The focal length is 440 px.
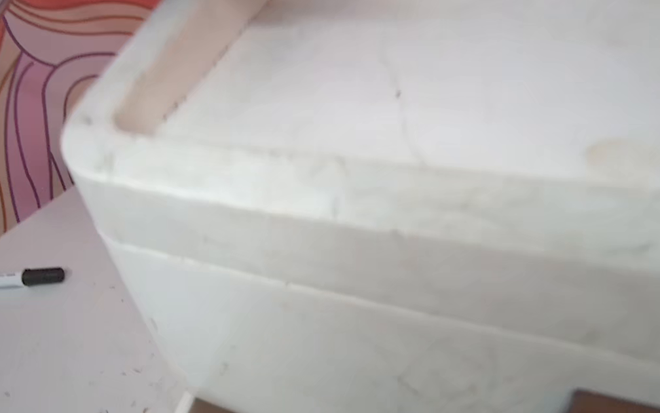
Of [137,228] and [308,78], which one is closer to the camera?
[137,228]

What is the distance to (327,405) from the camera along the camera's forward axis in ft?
0.42

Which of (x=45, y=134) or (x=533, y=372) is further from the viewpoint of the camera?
(x=45, y=134)

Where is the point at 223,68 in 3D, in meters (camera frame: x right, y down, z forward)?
(-0.038, -0.044, 0.151)

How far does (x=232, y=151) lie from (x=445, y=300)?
0.05 meters

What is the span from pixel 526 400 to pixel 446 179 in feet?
0.17

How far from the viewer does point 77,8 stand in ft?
1.75

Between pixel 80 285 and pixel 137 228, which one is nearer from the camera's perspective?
pixel 137 228

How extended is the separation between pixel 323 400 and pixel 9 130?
0.56 meters

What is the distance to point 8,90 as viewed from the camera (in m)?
0.49

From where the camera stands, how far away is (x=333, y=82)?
0.457ft

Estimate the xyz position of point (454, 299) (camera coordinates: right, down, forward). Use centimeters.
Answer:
(2.3, 1.7, 8.9)

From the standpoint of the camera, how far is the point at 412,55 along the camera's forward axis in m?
0.15

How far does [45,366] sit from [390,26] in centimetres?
36.7

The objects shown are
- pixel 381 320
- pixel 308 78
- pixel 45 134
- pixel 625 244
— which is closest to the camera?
pixel 625 244

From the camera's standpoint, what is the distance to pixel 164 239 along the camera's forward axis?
0.11m

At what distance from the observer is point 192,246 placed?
104 millimetres

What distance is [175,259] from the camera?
0.358 feet

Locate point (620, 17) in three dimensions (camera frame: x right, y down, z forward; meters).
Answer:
(0.090, -0.055, 0.156)

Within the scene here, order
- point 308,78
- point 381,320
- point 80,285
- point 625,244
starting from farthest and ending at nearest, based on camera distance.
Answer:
point 80,285, point 308,78, point 381,320, point 625,244

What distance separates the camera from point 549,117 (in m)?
0.12

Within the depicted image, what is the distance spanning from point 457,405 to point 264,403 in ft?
0.21

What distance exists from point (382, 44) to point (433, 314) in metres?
0.10
